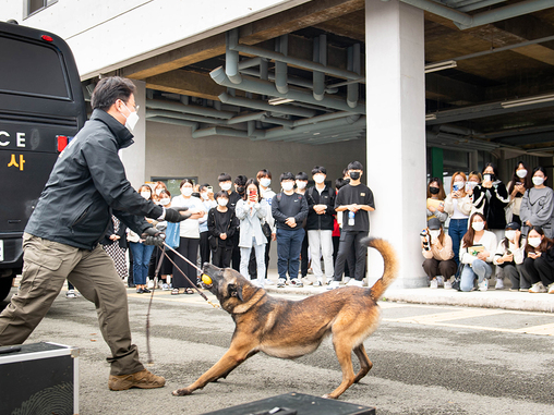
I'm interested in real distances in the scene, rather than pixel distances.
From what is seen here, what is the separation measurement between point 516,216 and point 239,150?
15.6 metres

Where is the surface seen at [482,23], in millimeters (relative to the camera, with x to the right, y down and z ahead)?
(3975, -3565, 11559)

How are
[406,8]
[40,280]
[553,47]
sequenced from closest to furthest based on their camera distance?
1. [40,280]
2. [406,8]
3. [553,47]

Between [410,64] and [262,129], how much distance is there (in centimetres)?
1469

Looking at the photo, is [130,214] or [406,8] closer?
[130,214]

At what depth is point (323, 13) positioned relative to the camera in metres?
11.6

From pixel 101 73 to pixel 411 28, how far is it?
30.4 ft

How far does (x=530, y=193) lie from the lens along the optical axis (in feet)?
34.8

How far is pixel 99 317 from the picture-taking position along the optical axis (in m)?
4.05

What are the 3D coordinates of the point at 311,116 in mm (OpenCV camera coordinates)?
(1240, -3312, 21565)

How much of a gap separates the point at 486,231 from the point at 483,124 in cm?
1802

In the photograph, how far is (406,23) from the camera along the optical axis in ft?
35.2

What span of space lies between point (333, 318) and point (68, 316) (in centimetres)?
508

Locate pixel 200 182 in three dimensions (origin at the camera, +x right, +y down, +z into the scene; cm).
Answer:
(-313, -102, 2427)

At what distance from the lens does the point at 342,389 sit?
3840 millimetres

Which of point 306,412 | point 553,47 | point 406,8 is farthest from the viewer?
point 553,47

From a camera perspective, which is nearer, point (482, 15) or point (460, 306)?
point (460, 306)

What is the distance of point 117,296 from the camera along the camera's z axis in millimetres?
4030

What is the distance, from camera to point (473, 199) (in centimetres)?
1103

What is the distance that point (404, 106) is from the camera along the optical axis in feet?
34.6

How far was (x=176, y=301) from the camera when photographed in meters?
9.96

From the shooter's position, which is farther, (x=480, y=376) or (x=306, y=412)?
(x=480, y=376)

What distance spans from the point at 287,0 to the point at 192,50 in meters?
4.10
